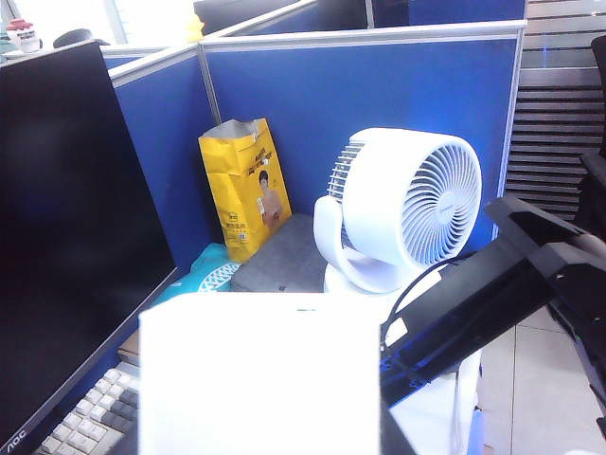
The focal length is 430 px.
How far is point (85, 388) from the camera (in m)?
0.678
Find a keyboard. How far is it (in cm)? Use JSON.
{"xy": [104, 417], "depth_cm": 63.8}
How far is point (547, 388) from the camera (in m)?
1.489
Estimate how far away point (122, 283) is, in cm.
60.2
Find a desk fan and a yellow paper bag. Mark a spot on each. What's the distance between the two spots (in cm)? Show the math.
Desk fan: pixel (396, 213), depth ≈ 53.8 cm
Yellow paper bag: pixel (239, 151), depth ≈ 80.7 cm
Difference in the image plane ≈ 27.3 cm
Depth difference = 80.7 - 53.8 = 26.9 cm
Distance = sqrt(difference in the image plane^2 + depth difference^2) = sqrt(27.3^2 + 26.9^2) = 38.3 cm
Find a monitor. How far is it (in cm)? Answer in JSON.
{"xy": [87, 256], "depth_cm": 53.8}
